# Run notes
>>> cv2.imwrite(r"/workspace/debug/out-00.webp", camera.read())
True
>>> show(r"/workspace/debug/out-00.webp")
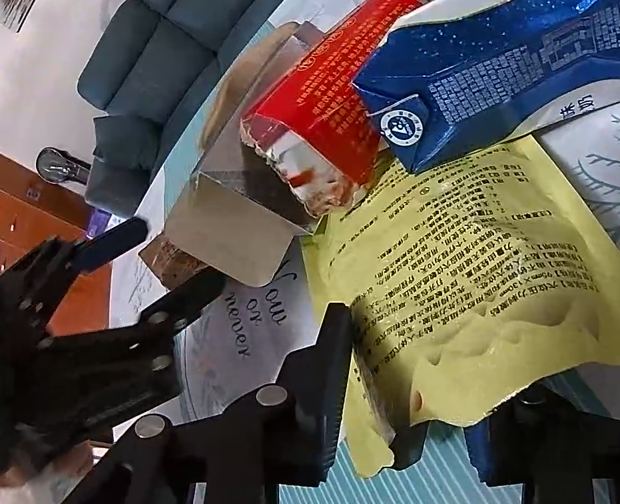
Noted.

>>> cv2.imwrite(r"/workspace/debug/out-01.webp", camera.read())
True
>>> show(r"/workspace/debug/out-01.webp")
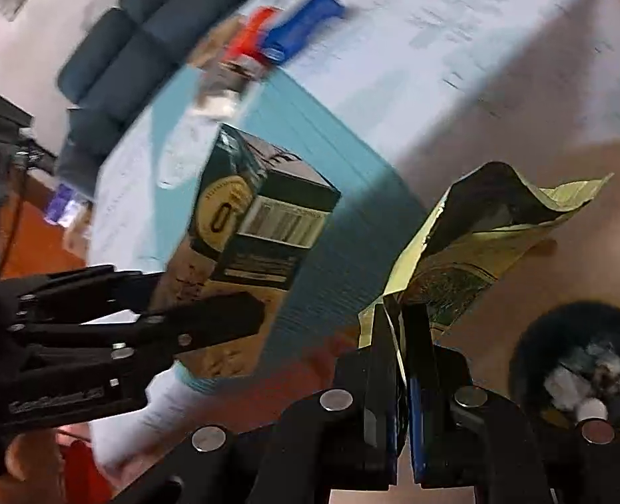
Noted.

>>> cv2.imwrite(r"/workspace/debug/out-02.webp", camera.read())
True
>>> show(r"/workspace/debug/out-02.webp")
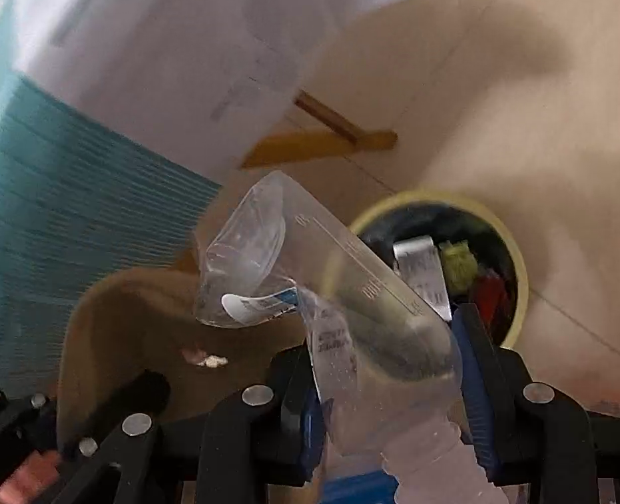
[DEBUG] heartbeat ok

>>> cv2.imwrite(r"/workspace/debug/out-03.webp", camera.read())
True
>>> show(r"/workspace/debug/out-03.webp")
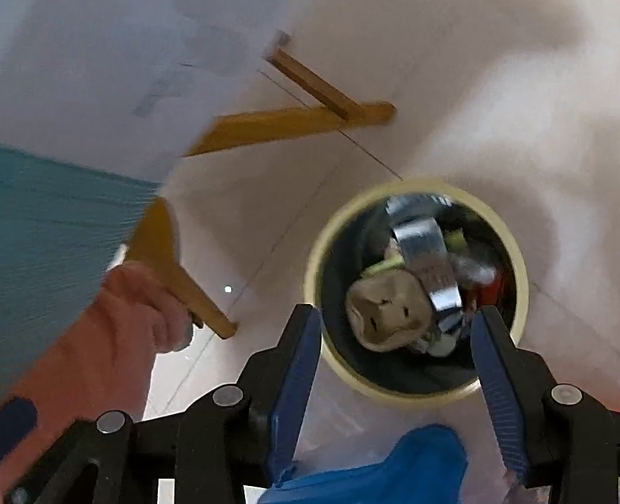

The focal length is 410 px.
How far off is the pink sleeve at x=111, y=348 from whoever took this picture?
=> 52.2 cm.
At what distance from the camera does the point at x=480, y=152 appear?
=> 66.9 cm.
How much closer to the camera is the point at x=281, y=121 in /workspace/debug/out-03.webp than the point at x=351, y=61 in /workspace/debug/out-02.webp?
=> 32.1 cm.
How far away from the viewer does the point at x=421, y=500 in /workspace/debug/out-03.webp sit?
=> 49.6 cm.
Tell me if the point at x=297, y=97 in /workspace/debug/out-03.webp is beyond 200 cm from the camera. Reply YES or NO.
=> NO.
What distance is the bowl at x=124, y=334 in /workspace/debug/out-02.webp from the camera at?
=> 14.9 cm.
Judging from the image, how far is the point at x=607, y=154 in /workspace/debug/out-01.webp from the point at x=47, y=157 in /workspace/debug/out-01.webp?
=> 310.1 cm.
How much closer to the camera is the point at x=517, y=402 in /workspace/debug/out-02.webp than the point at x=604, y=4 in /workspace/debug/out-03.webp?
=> 47.6 cm.
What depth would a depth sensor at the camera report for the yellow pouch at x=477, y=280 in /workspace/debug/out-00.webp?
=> 9.5 cm.
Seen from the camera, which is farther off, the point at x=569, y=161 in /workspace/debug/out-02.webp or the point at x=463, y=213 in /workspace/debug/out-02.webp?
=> The point at x=569, y=161 in /workspace/debug/out-02.webp.
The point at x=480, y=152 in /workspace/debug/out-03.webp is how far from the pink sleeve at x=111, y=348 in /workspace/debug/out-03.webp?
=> 68.5 cm.
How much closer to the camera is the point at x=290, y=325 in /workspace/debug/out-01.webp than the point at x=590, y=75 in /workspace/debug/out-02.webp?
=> 30.7 cm.
